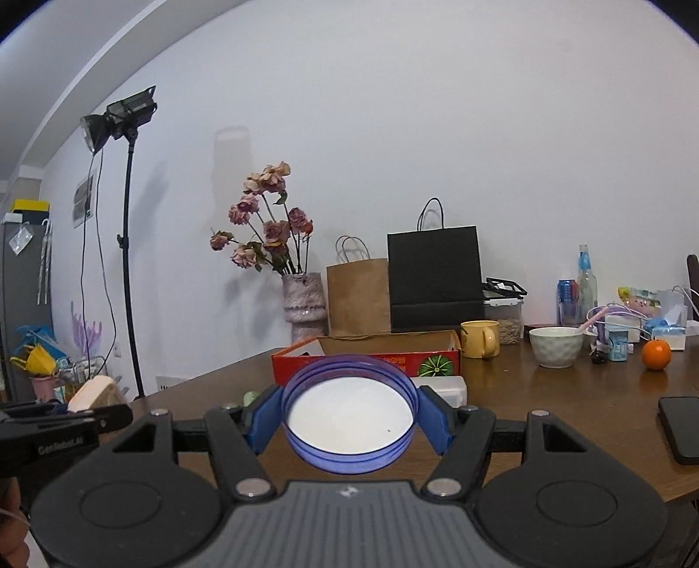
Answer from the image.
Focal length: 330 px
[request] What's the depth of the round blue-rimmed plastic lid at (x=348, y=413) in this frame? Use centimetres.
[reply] 13.1 cm.
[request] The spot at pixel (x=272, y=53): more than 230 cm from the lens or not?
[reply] Nope.
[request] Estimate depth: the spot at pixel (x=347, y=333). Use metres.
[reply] 0.984 m.
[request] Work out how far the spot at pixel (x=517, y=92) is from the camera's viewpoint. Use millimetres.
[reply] 786 mm.
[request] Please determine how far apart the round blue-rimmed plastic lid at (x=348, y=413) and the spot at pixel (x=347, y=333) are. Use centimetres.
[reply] 85.4 cm.
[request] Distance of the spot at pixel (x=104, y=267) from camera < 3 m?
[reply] Yep.
